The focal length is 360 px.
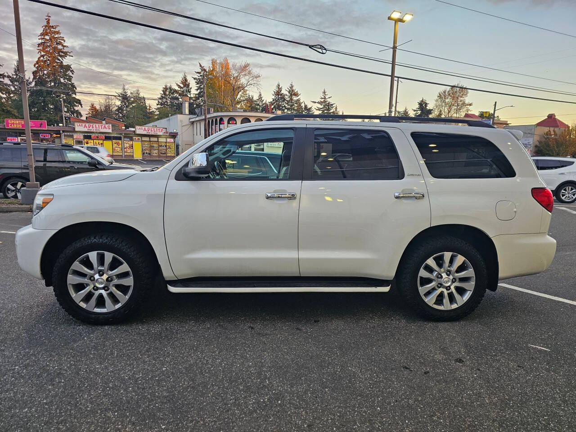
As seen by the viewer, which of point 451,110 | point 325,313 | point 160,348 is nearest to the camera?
point 160,348

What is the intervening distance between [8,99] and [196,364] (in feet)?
280

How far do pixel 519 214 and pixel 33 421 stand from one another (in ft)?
13.3

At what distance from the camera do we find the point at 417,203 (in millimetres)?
3355

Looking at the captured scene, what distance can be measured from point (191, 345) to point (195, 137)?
158 feet

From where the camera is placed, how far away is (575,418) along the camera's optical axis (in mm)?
2213

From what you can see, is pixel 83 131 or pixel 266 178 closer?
pixel 266 178

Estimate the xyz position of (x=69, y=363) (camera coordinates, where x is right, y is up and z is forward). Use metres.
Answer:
(-1.64, -1.11, 2.73)

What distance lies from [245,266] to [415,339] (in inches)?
64.5

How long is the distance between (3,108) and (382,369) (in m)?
67.8

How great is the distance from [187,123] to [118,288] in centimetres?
4847

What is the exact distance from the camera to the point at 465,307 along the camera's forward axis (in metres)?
3.48

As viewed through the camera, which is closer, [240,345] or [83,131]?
[240,345]

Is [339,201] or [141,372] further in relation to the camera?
[339,201]

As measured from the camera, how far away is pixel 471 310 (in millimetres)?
3500

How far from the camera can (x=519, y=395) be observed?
2434 mm

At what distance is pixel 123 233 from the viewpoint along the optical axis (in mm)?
3357

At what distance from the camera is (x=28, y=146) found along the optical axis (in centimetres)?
1034

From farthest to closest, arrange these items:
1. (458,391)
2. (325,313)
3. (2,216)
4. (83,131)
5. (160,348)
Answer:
1. (83,131)
2. (2,216)
3. (325,313)
4. (160,348)
5. (458,391)

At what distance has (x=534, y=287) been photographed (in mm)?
4594

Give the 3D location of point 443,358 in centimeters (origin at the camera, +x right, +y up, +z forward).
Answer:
(123, -113, 288)

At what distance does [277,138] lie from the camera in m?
3.53

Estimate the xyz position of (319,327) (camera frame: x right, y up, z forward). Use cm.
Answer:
(30, -104, 340)
